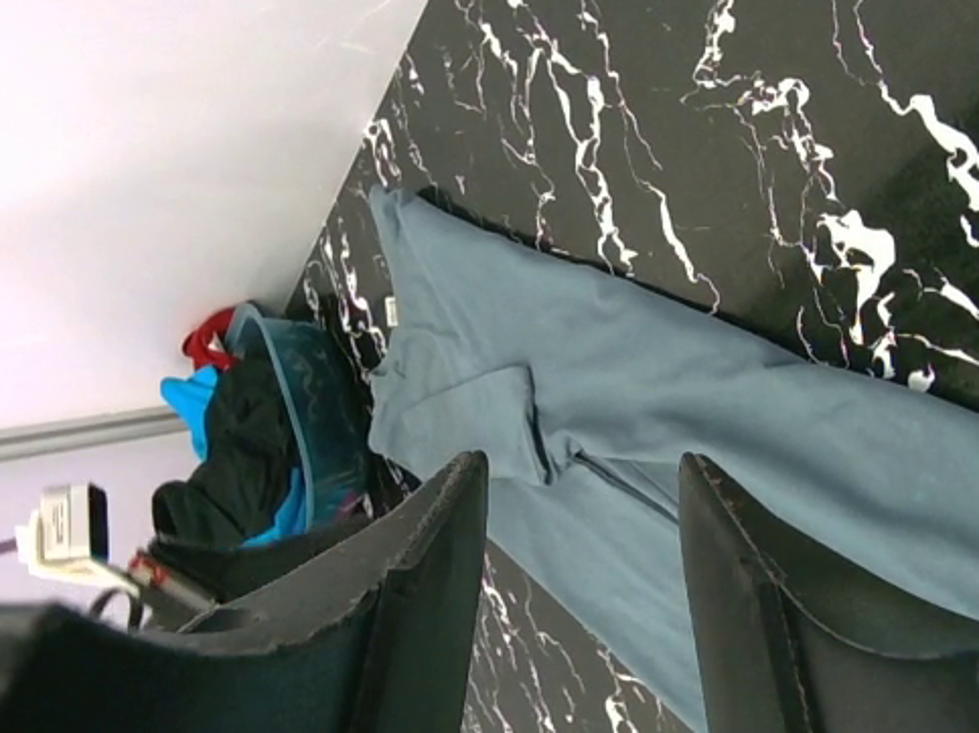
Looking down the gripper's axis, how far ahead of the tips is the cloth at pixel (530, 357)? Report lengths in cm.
26.6 cm.
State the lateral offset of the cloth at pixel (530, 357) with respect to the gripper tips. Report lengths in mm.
Left by 37 mm.
